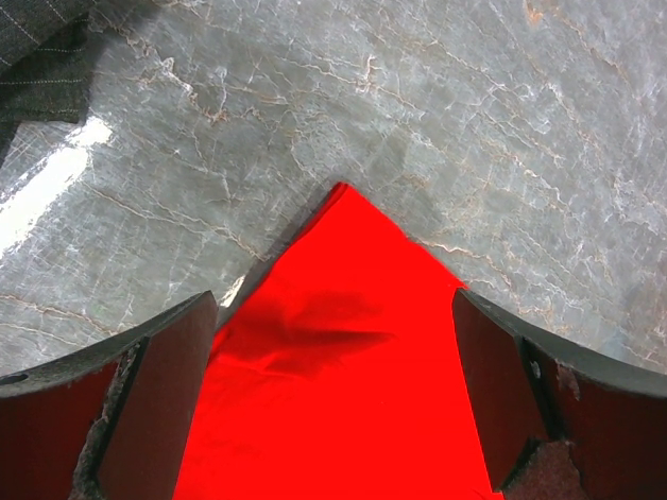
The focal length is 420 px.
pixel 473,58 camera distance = 10.7 inches
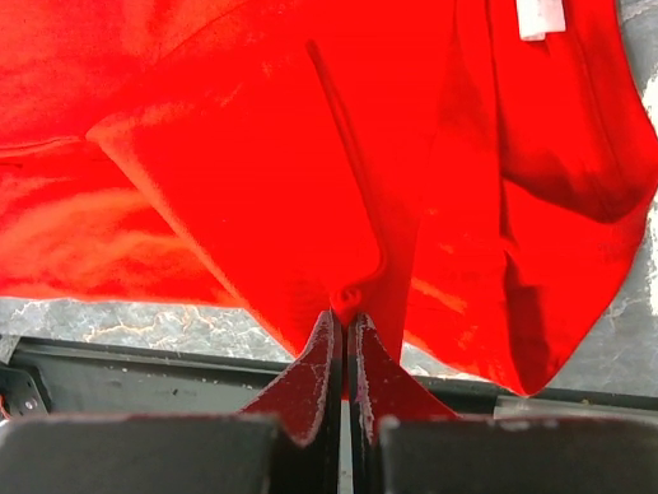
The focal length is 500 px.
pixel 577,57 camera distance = 7.2 inches
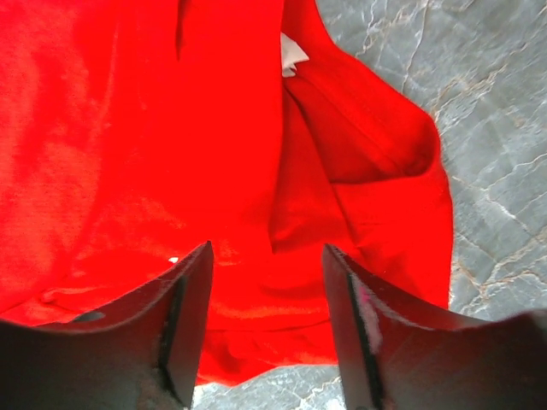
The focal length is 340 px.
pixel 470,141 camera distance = 6.5 inches
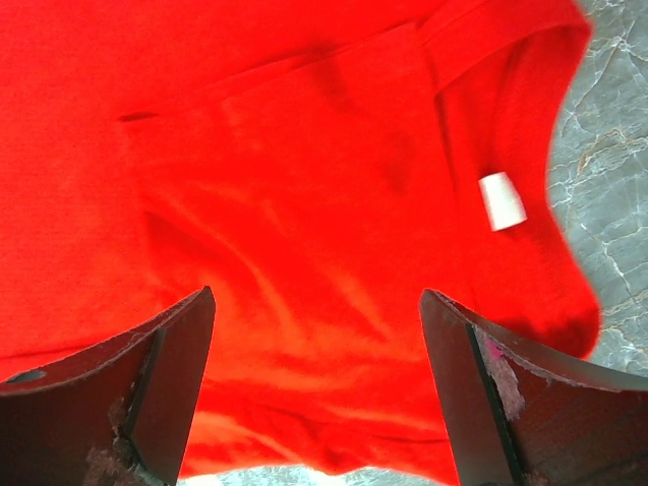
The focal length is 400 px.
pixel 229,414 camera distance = 9.5 inches
